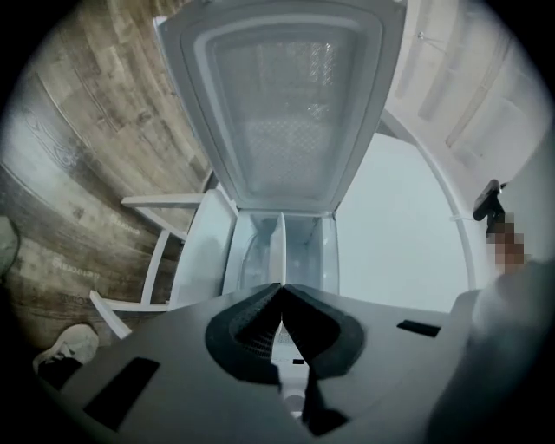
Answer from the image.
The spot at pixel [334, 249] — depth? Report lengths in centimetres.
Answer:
25.1 centimetres
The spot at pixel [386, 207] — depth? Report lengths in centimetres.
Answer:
66.5 centimetres
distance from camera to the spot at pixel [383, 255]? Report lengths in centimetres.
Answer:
55.2 centimetres
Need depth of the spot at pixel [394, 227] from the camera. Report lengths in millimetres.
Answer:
611 millimetres
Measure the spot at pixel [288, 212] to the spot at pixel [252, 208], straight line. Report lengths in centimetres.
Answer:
8.0 centimetres
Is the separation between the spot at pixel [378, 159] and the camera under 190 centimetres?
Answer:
Yes
